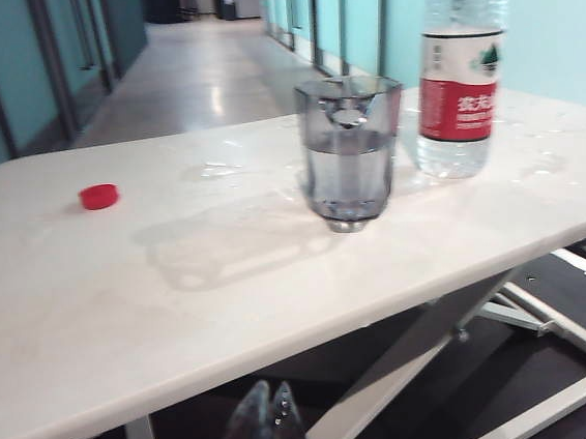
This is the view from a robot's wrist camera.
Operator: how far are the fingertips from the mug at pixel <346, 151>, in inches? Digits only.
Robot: 10.4
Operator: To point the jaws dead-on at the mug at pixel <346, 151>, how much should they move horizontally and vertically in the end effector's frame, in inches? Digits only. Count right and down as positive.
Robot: 1.1, 1.8
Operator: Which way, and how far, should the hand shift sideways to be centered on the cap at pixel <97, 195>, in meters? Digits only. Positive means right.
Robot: -0.193
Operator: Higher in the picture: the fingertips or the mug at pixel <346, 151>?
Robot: the mug at pixel <346, 151>
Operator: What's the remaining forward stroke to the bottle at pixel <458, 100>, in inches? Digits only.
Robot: 13.5
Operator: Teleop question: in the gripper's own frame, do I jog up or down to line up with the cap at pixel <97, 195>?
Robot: down
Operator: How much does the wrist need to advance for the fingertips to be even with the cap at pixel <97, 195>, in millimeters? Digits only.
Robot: 317
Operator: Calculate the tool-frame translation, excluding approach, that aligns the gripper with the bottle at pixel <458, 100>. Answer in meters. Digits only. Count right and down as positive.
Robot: 0.128, 0.032
